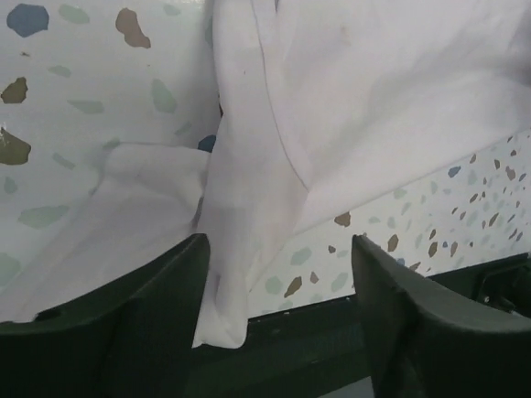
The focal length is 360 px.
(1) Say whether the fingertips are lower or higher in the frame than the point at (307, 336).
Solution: Higher
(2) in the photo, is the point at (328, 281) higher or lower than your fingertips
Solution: Lower
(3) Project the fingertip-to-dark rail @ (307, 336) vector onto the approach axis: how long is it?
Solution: 3 cm
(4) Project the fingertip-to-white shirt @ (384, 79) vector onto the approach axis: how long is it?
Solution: 15 cm
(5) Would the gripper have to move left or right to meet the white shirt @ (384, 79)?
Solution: Right
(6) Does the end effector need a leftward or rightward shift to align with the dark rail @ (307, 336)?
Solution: Right
